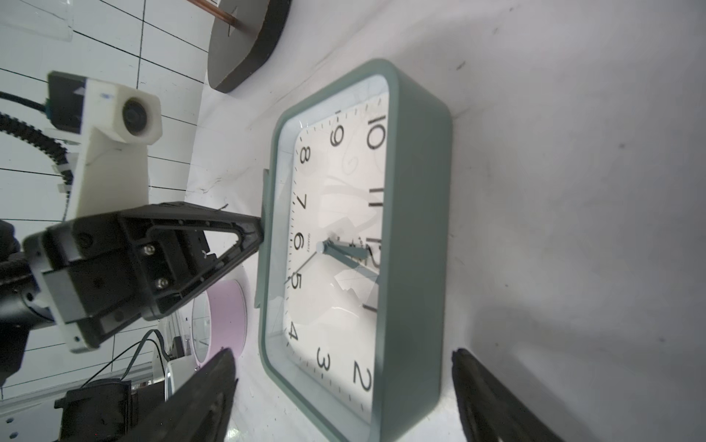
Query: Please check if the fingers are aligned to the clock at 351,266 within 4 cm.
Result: yes
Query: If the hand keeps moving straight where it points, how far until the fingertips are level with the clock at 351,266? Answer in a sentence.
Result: The fingertips would come level with the clock at 351,266 after a forward move of 3.0 cm.
